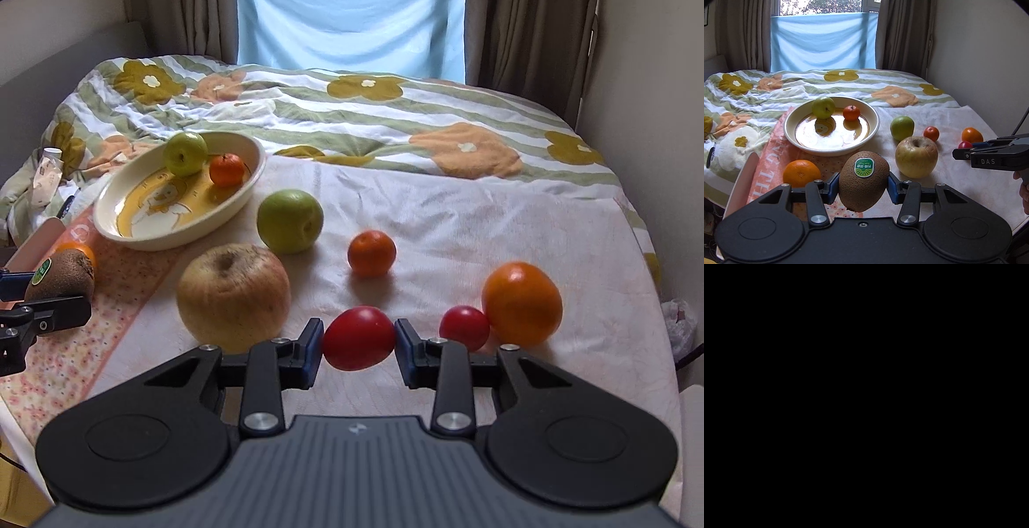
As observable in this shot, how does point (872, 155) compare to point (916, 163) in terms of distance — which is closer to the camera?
point (872, 155)

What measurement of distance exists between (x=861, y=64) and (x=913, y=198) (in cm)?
167.8

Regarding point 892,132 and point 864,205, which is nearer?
point 864,205

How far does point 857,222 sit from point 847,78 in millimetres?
1094

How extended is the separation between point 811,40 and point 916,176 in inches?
62.45

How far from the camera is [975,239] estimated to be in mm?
39

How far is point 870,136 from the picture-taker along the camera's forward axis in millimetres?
266

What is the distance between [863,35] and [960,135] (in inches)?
57.54

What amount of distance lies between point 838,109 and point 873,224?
0.35 m

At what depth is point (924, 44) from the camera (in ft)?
4.04

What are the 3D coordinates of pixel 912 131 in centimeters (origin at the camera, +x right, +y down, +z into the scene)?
(10.0, -2.0, 29.9)

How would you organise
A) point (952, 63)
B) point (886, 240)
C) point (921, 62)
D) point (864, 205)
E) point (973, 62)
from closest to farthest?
point (886, 240)
point (864, 205)
point (973, 62)
point (952, 63)
point (921, 62)

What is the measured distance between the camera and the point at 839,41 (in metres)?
1.30

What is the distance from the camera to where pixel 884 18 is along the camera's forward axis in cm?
106.3

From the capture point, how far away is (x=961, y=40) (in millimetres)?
824

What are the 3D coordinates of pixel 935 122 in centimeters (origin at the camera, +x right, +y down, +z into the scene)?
(19.6, -5.1, 38.0)

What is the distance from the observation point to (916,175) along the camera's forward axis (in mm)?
222

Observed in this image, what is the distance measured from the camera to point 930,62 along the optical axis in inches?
51.30

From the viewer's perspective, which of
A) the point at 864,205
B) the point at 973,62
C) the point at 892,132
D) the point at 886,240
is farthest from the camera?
the point at 973,62

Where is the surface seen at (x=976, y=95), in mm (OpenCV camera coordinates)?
(830, -340, 841)

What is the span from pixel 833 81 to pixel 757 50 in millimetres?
951

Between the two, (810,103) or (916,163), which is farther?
(810,103)

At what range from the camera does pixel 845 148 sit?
240mm
